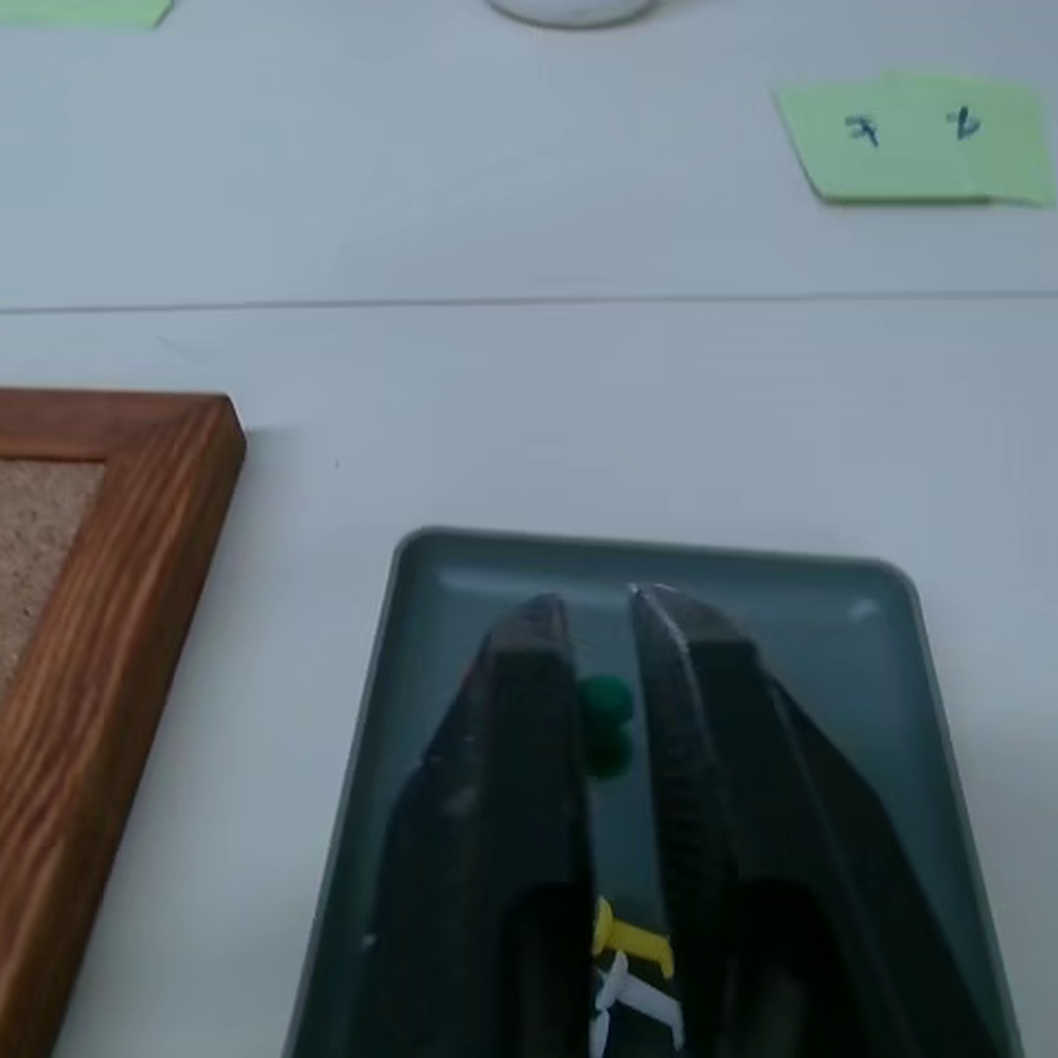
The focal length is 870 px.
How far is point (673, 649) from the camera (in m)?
0.078
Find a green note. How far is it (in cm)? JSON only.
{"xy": [902, 137], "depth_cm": 28.0}
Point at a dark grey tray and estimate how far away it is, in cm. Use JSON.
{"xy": [838, 627], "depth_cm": 15.6}
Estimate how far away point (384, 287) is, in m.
0.227
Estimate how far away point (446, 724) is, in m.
0.074
